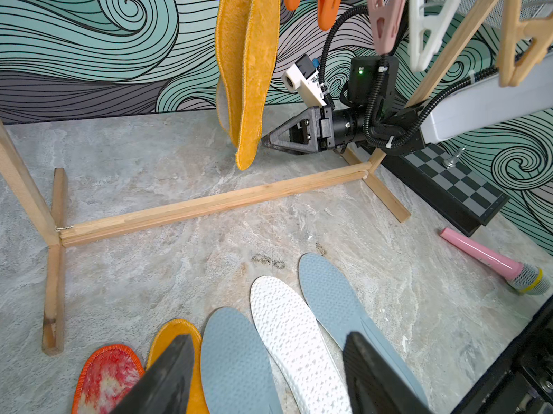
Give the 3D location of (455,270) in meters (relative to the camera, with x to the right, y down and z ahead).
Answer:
(0.349, 0.117, 0.464)

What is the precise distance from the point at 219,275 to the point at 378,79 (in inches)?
14.66

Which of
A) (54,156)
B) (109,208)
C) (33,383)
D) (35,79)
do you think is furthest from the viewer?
(35,79)

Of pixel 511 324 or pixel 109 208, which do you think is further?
pixel 511 324

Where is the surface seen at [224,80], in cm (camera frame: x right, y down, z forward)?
(-6.3, -14.3, 28.0)

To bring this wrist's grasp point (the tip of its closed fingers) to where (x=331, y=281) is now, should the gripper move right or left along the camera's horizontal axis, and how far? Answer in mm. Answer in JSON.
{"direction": "right", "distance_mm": 92}

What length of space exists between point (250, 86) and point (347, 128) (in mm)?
203

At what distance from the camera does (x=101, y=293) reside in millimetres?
292

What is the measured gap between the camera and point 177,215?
1.201 feet

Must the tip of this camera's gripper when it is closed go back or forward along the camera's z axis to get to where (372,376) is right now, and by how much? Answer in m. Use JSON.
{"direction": "back", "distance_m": 0.024}

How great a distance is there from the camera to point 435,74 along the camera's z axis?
423 millimetres

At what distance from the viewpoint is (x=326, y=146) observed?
15.56 inches

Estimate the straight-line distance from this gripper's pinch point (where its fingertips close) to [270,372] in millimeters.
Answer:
237

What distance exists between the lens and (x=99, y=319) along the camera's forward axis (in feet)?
0.899

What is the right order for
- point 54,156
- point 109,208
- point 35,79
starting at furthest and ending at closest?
point 35,79
point 54,156
point 109,208

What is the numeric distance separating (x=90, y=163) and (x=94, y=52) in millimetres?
218

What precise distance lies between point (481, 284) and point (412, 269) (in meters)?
0.144

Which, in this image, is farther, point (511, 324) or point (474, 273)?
point (474, 273)

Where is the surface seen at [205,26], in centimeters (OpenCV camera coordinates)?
(-16.2, -38.1, 52.2)

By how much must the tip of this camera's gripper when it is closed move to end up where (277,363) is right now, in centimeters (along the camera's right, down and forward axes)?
(0.4, 13.6, 20.0)

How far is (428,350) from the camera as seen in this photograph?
0.353 m

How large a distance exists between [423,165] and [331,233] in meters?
0.339

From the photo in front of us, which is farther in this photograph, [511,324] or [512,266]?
[512,266]

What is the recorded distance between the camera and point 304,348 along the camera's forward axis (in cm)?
31.0

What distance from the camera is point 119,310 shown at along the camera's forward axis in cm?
28.5

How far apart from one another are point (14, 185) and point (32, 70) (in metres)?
0.358

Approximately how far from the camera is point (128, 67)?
1.631 ft
